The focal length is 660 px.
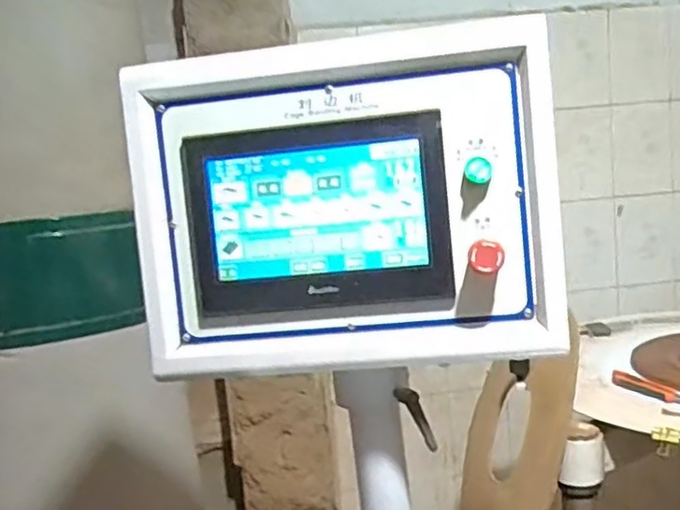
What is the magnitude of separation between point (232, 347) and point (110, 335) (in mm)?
943

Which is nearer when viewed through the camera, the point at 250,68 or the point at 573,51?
the point at 250,68

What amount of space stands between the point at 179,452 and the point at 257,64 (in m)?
1.505

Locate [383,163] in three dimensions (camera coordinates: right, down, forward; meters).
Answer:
(0.044, -0.094, 0.679)

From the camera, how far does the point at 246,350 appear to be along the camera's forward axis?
73.0 cm

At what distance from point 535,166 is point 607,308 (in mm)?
1803

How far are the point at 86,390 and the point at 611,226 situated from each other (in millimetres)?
1717

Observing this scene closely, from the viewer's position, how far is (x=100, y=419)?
1645 millimetres

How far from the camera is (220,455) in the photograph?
221.1cm

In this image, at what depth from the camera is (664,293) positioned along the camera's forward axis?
2280mm

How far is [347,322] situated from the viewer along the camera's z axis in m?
0.703

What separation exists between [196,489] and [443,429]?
83.7 cm

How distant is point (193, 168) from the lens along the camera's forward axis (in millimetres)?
728

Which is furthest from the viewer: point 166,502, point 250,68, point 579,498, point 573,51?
point 573,51

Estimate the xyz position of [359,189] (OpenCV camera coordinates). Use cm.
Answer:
(2.1, -6.8, 68.8)

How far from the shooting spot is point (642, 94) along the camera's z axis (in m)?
2.186

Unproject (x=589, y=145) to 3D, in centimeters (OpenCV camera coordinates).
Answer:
(85.8, -37.7, 222.2)

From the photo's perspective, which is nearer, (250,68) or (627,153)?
(250,68)

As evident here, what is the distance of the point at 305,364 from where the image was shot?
711mm

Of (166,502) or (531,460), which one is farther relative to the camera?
(166,502)

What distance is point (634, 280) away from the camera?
2.254m

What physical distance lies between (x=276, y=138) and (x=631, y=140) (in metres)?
1.849

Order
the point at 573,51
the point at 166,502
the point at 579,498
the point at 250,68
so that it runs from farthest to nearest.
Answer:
the point at 573,51 → the point at 166,502 → the point at 579,498 → the point at 250,68
